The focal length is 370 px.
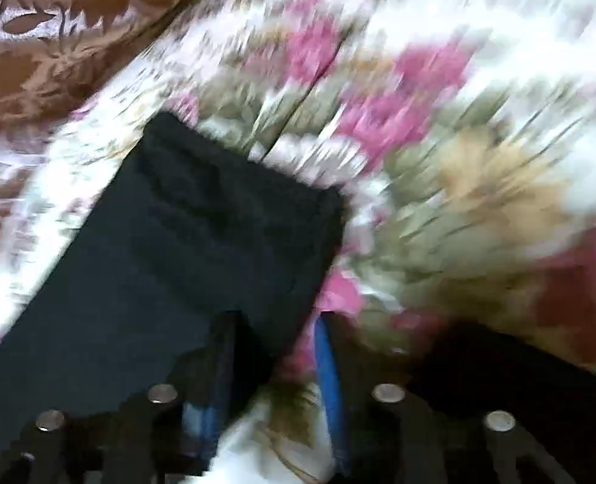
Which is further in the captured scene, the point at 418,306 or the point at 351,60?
the point at 351,60

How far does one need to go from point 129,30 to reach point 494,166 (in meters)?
0.34

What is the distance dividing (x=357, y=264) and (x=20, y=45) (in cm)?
33.6

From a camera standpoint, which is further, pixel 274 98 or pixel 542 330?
pixel 274 98

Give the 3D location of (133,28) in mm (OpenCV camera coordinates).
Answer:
(-155, -204, 288)

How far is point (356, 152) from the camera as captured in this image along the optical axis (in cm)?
15.4

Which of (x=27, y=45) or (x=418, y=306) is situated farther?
(x=27, y=45)

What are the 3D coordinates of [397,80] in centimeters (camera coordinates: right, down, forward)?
(4.7, -7.5, 15.8)

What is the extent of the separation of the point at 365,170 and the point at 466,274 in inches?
2.37

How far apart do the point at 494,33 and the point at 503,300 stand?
0.12 metres

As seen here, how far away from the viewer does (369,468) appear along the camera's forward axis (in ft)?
0.22

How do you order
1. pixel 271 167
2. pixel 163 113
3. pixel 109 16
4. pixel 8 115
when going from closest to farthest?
pixel 271 167 → pixel 163 113 → pixel 109 16 → pixel 8 115

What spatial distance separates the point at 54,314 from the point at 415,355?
0.21 metres

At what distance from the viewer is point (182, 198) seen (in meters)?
0.18

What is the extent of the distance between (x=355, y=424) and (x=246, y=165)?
0.430ft

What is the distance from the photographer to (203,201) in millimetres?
172

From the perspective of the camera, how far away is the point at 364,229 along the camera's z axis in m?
0.14

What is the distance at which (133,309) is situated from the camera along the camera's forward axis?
16.9cm

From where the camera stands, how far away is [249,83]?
0.21m

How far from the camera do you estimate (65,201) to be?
25.0 centimetres

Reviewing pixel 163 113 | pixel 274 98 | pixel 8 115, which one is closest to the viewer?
pixel 274 98

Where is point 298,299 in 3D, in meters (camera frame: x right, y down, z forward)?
(0.000, 0.021, 0.134)

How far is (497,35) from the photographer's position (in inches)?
5.37
